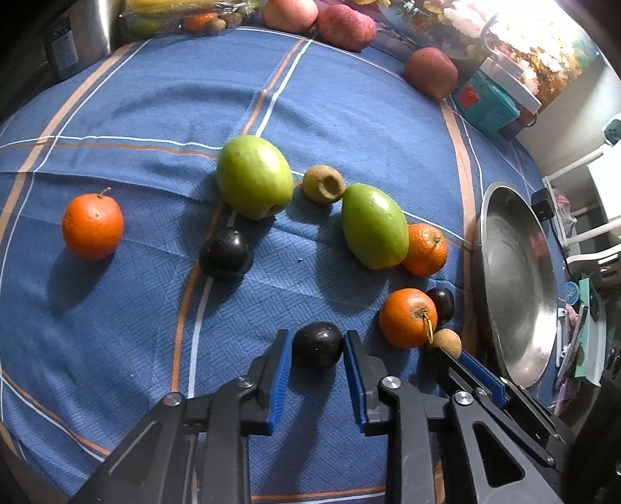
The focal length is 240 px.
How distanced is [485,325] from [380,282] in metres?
0.10

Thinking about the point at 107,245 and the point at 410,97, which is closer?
the point at 107,245

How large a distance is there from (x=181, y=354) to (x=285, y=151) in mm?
140

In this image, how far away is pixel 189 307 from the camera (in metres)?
0.11

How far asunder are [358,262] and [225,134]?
124 millimetres

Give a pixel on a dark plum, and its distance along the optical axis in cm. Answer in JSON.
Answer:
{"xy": [317, 342], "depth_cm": 11.0}

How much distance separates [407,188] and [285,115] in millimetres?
110

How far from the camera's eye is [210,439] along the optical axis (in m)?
0.04

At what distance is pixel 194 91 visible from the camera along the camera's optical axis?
0.15 metres

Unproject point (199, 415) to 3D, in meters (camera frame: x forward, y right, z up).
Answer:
(0.057, -0.036, -0.051)

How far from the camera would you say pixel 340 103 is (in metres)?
0.18

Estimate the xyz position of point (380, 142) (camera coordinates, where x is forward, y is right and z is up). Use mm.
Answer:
(181, 57, 93)

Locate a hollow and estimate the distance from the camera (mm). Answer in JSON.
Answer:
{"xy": [333, 184], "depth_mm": 136}

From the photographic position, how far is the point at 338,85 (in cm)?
19.3

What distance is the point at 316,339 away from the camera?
4.36 inches

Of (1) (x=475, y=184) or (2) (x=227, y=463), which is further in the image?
(1) (x=475, y=184)

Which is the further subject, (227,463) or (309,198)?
(309,198)

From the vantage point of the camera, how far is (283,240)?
13.5 centimetres

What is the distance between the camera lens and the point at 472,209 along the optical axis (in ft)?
0.65
